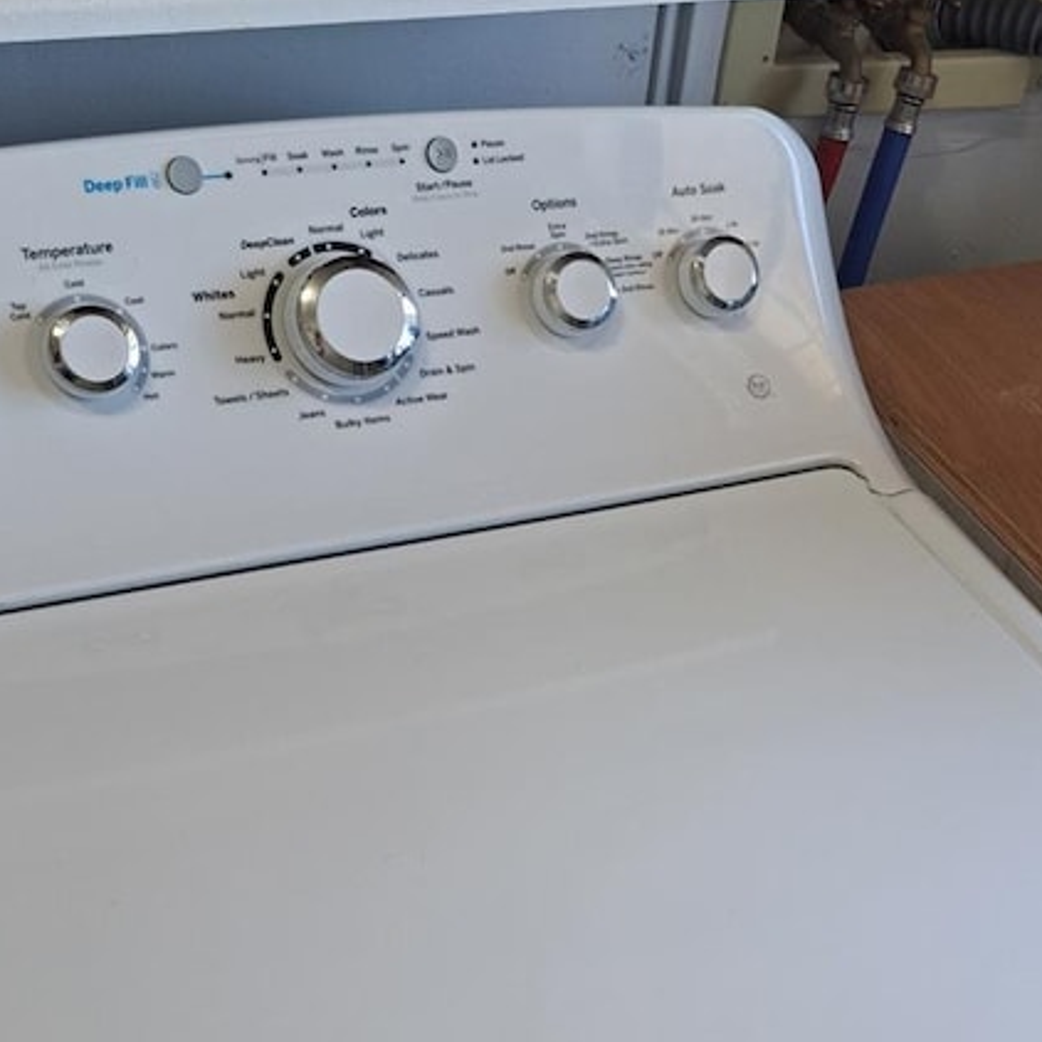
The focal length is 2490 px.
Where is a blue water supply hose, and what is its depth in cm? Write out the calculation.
Pixel: (872, 206)
Edges: (845, 290), (900, 129)
Span in the image = sqrt((900 - 845)^2 + (290 - 129)^2) = 170 px
Physical span ≈ 11.7 cm
Depth = focal length * physical span / span in the image = 2490 * 11.7 / 170 = 171.4 cm
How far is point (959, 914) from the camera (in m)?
1.211
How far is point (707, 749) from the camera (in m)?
1.271
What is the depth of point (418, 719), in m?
1.268
